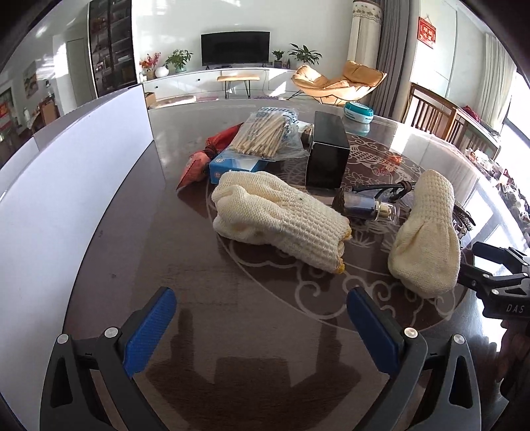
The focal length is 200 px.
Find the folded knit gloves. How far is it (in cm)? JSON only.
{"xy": [282, 220], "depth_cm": 12.0}
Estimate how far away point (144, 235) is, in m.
0.155
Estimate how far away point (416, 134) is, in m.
0.416
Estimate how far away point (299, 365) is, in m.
0.099
